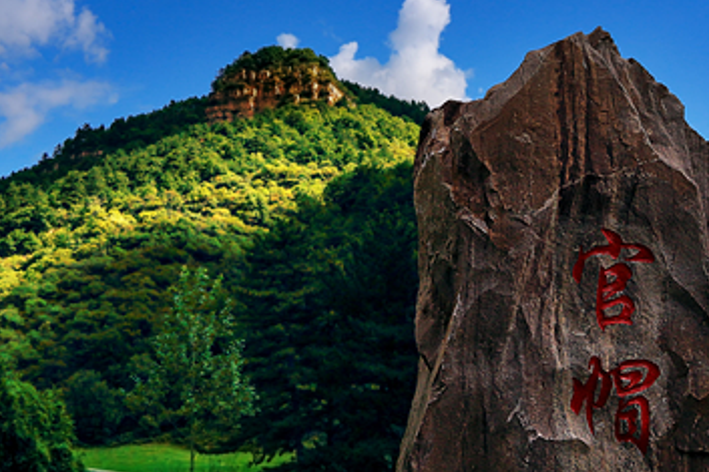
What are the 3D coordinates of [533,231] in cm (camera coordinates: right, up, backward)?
(146, 5, -772)

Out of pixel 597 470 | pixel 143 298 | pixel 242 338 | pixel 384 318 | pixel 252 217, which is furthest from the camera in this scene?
pixel 252 217

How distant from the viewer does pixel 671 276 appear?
25.3 feet

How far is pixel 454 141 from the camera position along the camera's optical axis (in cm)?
807

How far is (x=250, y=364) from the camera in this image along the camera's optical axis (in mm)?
36238

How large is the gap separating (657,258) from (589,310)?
2.34 ft

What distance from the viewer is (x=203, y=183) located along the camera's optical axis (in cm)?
6822

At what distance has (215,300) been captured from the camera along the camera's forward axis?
4268cm

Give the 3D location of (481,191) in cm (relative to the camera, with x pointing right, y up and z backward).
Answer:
(106, 38, -789)

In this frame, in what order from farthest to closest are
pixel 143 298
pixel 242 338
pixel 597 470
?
pixel 143 298
pixel 242 338
pixel 597 470

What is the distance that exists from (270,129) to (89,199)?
59.8 ft

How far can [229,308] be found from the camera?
39994 millimetres

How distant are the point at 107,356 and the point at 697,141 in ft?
139

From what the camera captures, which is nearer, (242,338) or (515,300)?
(515,300)

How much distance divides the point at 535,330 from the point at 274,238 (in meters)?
35.4

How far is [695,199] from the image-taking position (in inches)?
308

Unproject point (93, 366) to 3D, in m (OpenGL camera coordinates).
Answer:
(-13.25, -6.52, -47.74)

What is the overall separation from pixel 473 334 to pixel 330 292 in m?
21.2

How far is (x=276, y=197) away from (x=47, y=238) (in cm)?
1549

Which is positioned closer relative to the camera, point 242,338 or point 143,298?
point 242,338

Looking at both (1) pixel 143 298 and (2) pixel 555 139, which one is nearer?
(2) pixel 555 139

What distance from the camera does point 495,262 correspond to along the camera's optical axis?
7662 mm

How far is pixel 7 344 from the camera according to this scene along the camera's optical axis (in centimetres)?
4834
